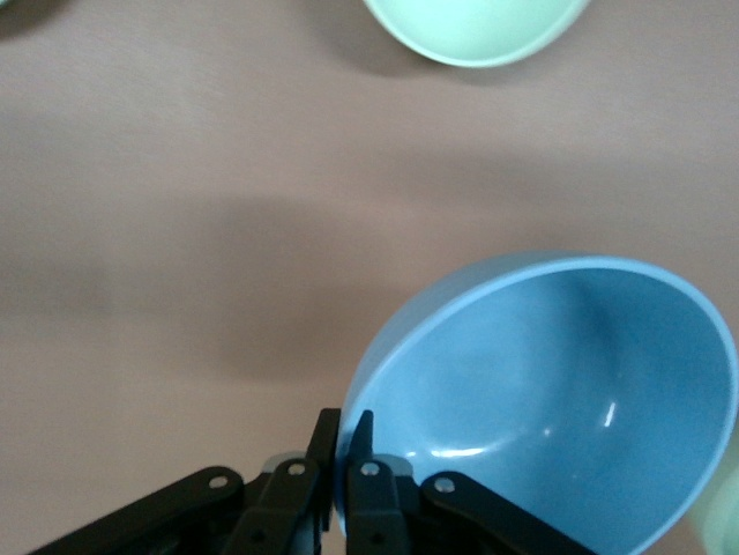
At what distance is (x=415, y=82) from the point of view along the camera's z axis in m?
0.287

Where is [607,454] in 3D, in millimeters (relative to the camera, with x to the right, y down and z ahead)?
(91, 67, 173)

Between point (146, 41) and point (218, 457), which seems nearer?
point (146, 41)

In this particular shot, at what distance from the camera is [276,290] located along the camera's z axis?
0.323 meters

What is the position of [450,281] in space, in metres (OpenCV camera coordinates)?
(0.024, 0.000, 0.136)

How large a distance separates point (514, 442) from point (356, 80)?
0.228 m

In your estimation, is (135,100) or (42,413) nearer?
(135,100)

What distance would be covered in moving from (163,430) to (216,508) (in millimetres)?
288

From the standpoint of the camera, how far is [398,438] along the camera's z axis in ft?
0.586

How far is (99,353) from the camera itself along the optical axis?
1.070 feet

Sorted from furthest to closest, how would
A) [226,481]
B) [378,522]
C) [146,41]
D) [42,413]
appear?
1. [42,413]
2. [146,41]
3. [226,481]
4. [378,522]

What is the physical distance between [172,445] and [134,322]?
11.0cm

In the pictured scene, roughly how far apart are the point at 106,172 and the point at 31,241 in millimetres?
71

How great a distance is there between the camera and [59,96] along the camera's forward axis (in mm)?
270

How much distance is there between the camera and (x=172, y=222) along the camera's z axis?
0.983 ft

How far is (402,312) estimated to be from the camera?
13.8 cm

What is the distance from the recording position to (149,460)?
361 millimetres
